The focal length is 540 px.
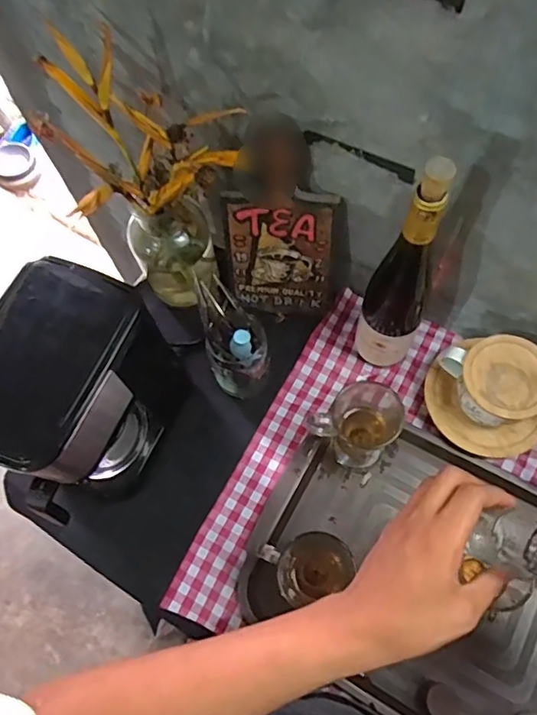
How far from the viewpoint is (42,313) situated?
51.2 centimetres

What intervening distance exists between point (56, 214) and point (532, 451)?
1.80 meters

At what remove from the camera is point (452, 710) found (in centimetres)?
54.8

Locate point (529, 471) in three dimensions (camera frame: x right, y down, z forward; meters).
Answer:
(0.319, 0.140, 0.657)

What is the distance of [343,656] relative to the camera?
0.34 metres

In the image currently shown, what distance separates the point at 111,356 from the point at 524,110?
1.319ft

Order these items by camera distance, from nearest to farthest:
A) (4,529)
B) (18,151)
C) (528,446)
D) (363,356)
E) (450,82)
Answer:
(450,82), (528,446), (363,356), (4,529), (18,151)

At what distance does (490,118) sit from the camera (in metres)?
0.44

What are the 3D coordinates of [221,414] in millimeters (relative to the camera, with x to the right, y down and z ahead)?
(-62, 75, 708)

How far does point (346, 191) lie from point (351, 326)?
8.34 inches

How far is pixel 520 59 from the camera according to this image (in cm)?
39.2

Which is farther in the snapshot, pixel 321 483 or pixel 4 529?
pixel 4 529

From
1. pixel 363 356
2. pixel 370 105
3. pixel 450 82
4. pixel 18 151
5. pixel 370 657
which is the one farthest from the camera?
pixel 18 151

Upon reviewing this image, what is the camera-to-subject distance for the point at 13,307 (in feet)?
1.67

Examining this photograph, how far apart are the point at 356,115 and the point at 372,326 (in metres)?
0.24

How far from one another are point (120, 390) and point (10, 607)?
40.35 inches

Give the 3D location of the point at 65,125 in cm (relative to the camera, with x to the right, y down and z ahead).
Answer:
(-29.7, -34.0, 78.8)

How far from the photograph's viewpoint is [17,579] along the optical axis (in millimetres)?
1280

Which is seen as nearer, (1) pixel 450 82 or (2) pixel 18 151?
(1) pixel 450 82

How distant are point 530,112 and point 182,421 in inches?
20.05

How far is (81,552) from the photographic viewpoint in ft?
2.11

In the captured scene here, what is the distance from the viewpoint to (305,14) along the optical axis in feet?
1.46
